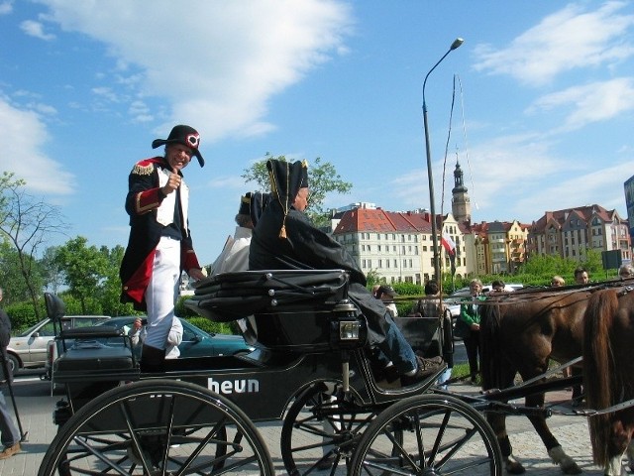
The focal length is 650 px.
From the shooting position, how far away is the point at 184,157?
4.26m

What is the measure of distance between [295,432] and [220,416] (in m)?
4.25

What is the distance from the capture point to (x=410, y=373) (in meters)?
4.10

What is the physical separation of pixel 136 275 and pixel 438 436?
2.06 m

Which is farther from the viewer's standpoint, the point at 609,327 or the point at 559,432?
the point at 559,432

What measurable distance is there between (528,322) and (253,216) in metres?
2.90

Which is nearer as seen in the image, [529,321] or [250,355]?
[250,355]

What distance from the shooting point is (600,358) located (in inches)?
185

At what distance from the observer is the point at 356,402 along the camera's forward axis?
13.4ft

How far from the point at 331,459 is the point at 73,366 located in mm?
2548

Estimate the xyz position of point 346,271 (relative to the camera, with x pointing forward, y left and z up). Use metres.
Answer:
(3.89, -0.18, -0.20)

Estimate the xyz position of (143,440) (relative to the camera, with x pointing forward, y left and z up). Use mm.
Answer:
(3691, 988, -1151)

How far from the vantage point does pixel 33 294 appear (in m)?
25.3

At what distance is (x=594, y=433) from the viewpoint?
15.2 ft

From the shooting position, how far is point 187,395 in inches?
134

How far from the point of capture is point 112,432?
11.2ft

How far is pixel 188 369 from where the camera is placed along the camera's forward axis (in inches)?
174

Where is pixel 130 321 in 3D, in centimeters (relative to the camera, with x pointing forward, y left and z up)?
(1343, 386, -173)

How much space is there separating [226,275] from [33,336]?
1390cm

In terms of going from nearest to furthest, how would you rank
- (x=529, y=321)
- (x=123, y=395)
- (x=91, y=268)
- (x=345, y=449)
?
(x=123, y=395)
(x=345, y=449)
(x=529, y=321)
(x=91, y=268)

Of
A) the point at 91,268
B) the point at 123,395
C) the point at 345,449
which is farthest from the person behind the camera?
the point at 91,268

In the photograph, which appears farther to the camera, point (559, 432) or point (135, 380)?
point (559, 432)

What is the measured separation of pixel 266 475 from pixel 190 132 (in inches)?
85.8
